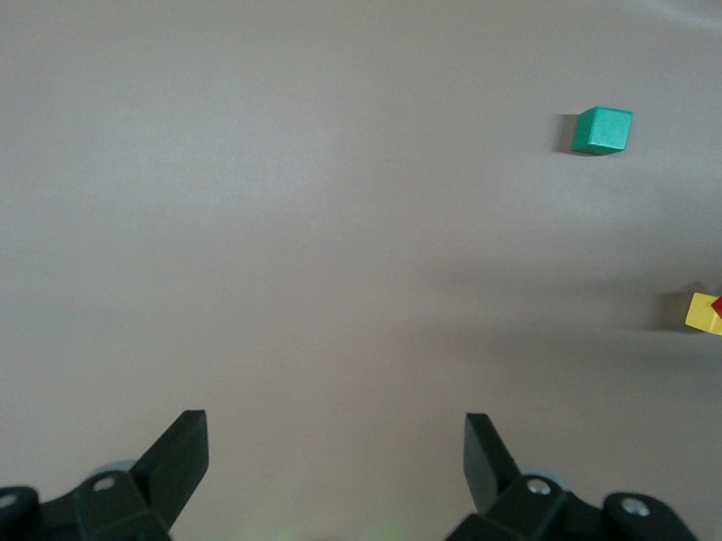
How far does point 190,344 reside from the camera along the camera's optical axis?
65.8cm

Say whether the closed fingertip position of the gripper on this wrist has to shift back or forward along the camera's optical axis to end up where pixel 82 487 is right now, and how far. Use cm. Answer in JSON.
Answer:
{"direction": "back", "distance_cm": 6.3}

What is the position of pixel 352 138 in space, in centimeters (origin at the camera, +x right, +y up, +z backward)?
(-1.7, 19.3, -61.4)

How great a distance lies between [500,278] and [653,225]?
0.230m

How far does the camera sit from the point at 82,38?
60.4cm

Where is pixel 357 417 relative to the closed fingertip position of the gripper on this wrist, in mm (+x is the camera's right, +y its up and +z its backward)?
(-1, -155, -503)

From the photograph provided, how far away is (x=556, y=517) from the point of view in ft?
0.316

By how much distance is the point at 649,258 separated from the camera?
2.052ft

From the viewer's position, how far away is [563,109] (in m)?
0.602

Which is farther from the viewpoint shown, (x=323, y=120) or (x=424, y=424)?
(x=424, y=424)

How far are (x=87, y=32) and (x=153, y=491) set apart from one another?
709 mm

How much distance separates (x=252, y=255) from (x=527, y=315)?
0.413m

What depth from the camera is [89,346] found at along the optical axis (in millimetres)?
663

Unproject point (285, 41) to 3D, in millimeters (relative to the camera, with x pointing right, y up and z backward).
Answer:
(-108, 323, -598)

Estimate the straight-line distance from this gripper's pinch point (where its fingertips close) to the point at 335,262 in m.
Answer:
0.481

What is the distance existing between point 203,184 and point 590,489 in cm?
74.7

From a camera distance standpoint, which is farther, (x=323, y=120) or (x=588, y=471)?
(x=588, y=471)

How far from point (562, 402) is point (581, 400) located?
0.095 ft

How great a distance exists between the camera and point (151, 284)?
25.51 inches

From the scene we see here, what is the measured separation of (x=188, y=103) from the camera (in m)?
0.612

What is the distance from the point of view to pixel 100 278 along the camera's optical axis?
648mm

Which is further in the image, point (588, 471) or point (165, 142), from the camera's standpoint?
point (588, 471)

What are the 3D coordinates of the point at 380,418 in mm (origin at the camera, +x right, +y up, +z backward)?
(25, -219, -666)

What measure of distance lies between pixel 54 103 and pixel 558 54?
70.9cm

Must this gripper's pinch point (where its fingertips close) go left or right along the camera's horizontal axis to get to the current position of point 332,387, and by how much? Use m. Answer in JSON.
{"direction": "left", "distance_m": 0.038}
